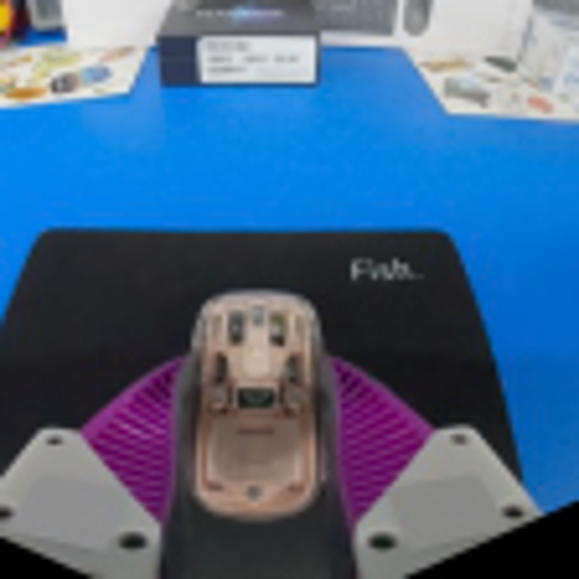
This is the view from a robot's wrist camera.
How far does the point at column 483, row 131 lie from the point of view of this shot? 35.6 centimetres
How far does the point at column 43, row 105 lie from the point of view of this shot? 35.8 centimetres
How far does the point at column 493, row 33 lie from the point of view of this shot? 42.9 centimetres
How far does the point at column 426, row 317 lie from the point of view of this shot? 24.0 centimetres
How far does the point at column 421, row 529 lie from the point of view of this shot? 7.7 centimetres
How far does the point at column 328, row 95 lie from the point of view of this shot? 38.0 centimetres
Give me the range from the camera to the point at column 23, row 43. 44.3 centimetres
